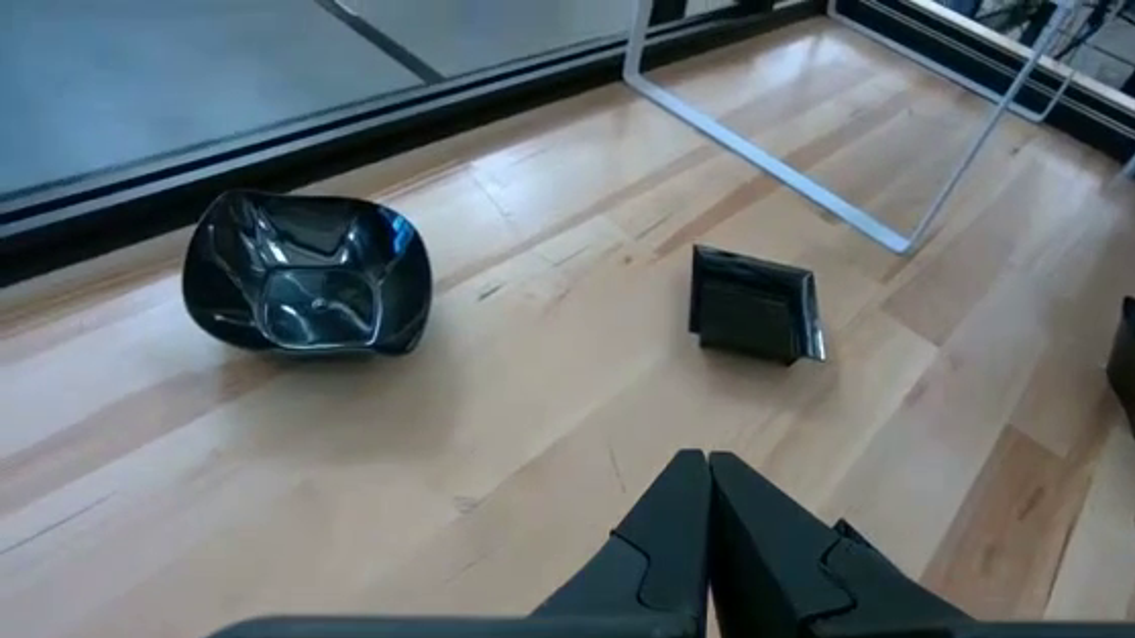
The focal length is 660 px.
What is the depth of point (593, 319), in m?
0.30
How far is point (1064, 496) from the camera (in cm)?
29.1
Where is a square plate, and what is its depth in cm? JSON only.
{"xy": [757, 306], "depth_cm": 31.8}
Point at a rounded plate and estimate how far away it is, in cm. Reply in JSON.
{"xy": [306, 274], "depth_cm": 25.7}
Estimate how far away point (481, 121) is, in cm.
37.9
